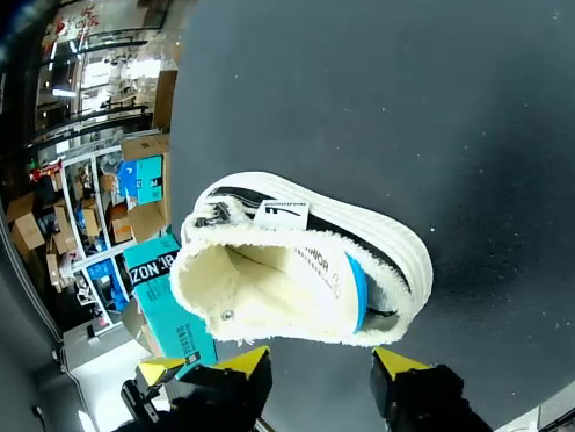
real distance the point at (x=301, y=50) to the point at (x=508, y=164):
178 mm
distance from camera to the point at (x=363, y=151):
158 mm
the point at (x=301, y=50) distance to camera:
177 mm
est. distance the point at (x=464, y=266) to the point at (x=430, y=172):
61 mm
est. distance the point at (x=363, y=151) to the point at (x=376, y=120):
24 mm
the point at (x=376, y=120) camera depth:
146 mm
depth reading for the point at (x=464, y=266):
117 mm
